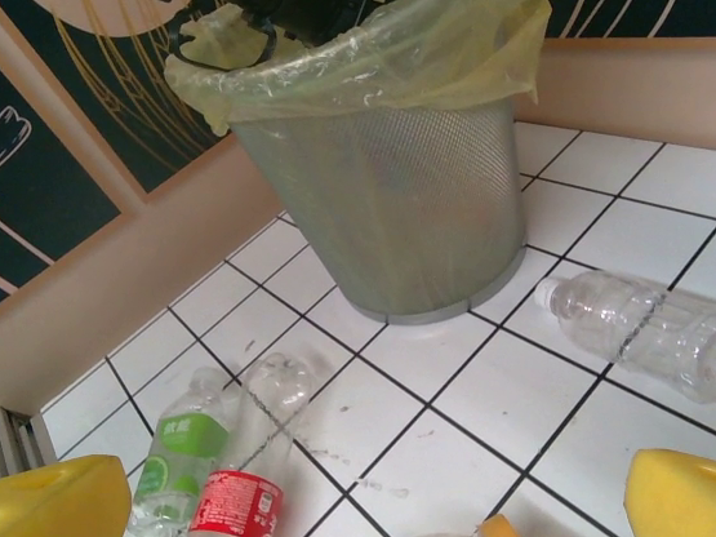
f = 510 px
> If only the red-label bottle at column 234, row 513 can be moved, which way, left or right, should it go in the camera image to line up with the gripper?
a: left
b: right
b
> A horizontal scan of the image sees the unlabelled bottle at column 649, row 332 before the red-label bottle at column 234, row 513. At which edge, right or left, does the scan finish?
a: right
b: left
b
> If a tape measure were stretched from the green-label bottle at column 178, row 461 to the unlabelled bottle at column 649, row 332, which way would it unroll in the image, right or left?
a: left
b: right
b
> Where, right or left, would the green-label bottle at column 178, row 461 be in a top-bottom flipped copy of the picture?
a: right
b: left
b
